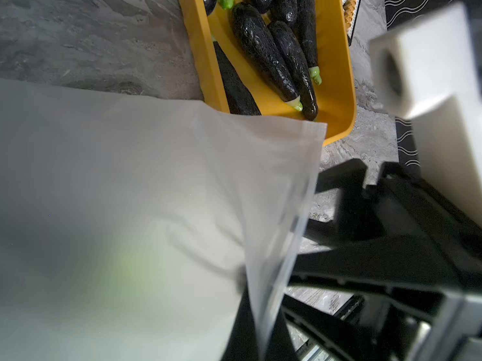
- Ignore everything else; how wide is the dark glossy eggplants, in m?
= 0.039
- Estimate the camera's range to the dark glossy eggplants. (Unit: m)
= 0.283
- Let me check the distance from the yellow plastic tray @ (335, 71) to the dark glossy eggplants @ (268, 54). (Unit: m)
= 0.132
